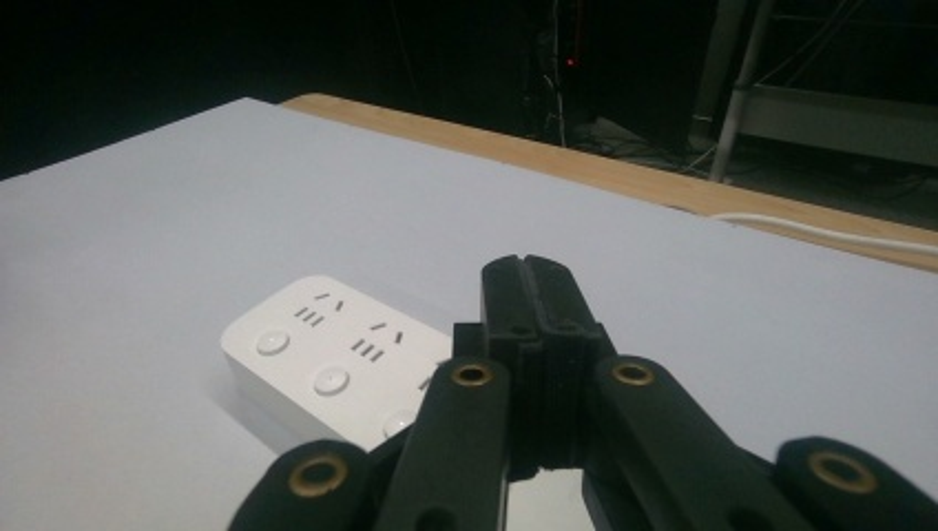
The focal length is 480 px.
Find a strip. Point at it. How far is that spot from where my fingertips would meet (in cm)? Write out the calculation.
Where the fingertips would meet: at (506, 293), depth ≈ 11.2 cm
Strip: at (321, 355), depth ≈ 22.8 cm
Ahead = object depth - fingertip depth = 22.8 - 11.2 = 11.6 cm
Right of the fingertips ≈ -7.8 cm
Down from the fingertips ≈ 3.6 cm
Total distance = √(ahead² + right² + down²) = √(11.6² + (-7.8)² + 3.6²) = 14.4 cm
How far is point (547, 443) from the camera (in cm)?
7.8
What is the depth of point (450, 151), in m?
0.479
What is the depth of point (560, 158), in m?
0.490
